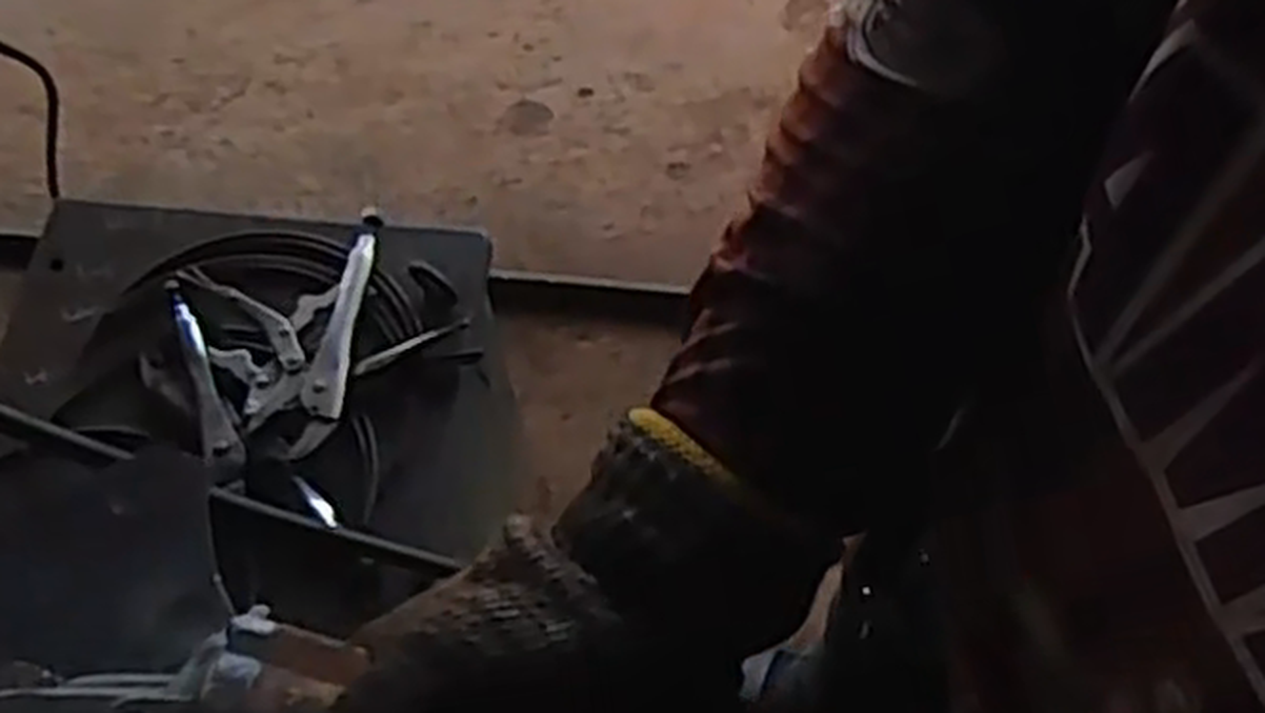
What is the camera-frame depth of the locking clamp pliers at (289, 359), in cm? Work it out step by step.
Opposite edges: (371, 208), (284, 461)
Real size parallel to the image plane ≈ 17.6 cm
Size in pixels = √((371 - 284)² + (461 - 208)²) = 268 px
Focal length ≈ 1260 px
Depth = focal length × real size / size in pixels = 1260 × 17.6 / 268 = 82.7 cm
